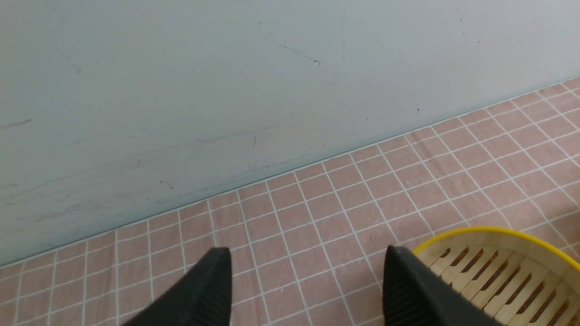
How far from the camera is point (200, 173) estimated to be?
64.4 cm

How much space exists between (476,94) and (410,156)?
0.506 ft

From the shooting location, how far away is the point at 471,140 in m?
0.657

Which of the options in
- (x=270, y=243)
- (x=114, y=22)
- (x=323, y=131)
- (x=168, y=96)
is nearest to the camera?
(x=114, y=22)

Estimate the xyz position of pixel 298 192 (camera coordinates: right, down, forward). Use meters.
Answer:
(0.009, 0.039, 0.646)

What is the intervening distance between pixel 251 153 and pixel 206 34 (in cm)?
21.2

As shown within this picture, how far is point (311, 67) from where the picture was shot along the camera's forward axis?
1.823 feet

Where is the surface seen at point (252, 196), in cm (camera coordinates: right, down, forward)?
(-6.5, 4.5, 65.7)

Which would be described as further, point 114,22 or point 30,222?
point 30,222

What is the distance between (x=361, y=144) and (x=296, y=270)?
0.833ft

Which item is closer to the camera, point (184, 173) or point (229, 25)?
point (229, 25)

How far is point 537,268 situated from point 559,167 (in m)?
0.206

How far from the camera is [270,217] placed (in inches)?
24.52

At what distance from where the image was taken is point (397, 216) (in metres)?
0.587

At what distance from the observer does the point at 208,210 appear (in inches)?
25.68

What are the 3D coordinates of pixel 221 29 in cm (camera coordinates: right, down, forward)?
(-8.4, -16.4, 48.3)

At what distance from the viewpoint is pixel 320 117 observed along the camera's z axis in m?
0.627

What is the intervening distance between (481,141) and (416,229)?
0.198 m

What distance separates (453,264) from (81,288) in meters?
0.512

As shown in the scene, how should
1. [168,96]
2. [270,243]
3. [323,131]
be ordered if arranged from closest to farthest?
[168,96], [270,243], [323,131]

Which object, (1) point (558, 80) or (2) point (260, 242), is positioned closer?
(2) point (260, 242)

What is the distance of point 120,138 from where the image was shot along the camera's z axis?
560 millimetres

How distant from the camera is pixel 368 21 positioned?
0.527 metres
